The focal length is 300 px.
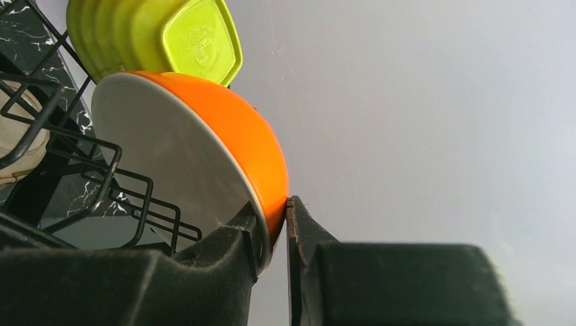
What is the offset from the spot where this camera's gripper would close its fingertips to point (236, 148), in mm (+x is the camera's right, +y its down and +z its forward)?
(-13, -25, -31)

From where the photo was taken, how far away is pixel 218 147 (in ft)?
0.37

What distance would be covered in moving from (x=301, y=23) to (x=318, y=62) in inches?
2.27

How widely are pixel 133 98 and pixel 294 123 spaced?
35.0 centimetres

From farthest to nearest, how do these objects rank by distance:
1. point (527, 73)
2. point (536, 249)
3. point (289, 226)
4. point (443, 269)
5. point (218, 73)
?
point (536, 249) > point (527, 73) > point (218, 73) > point (289, 226) > point (443, 269)

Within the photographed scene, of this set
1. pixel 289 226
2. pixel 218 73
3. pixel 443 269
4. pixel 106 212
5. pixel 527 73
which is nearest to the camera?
pixel 443 269

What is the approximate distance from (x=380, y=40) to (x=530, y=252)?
496 millimetres

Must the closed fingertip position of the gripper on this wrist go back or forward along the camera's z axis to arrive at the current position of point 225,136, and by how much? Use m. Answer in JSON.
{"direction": "back", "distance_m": 0.032}

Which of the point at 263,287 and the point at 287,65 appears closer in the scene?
the point at 287,65

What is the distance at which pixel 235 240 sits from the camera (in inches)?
3.40

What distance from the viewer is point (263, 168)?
0.13 m

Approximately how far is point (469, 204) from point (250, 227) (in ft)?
1.79

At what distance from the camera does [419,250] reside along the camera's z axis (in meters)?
0.03

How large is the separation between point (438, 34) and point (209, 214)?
415mm

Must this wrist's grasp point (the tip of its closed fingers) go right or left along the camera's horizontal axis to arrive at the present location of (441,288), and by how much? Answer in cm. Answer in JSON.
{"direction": "right", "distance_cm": 2.4}

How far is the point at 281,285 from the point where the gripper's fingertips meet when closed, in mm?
509

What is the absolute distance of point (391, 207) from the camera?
53.3cm

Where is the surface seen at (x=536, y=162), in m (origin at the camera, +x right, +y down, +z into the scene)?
(0.415, -0.006, 0.486)

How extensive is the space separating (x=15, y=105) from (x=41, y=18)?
206mm

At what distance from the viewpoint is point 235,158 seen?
0.375 feet

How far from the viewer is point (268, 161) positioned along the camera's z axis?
13.3 centimetres

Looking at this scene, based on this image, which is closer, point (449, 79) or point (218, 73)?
point (218, 73)

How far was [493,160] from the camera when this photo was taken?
491 mm

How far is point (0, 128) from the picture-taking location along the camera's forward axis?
0.22m

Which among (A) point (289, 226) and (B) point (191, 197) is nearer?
(A) point (289, 226)

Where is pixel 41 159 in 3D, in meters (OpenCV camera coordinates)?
(-0.228, -0.006, 0.269)

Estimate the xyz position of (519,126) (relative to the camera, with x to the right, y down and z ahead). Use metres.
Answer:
(0.367, -0.063, 0.464)
